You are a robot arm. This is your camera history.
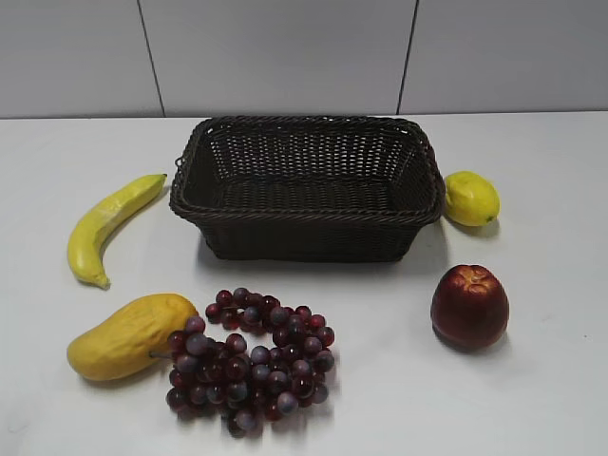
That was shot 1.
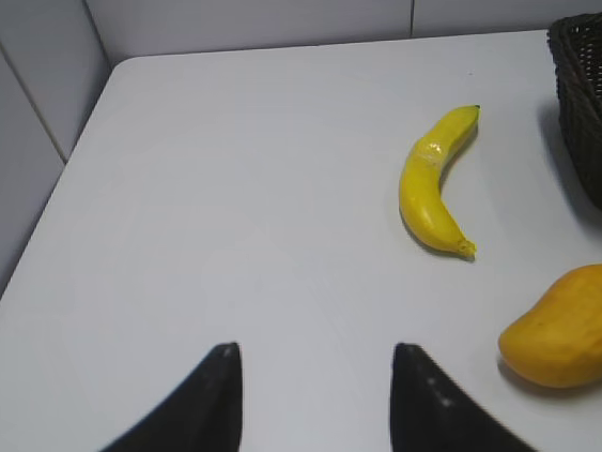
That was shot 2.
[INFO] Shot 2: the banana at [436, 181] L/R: right
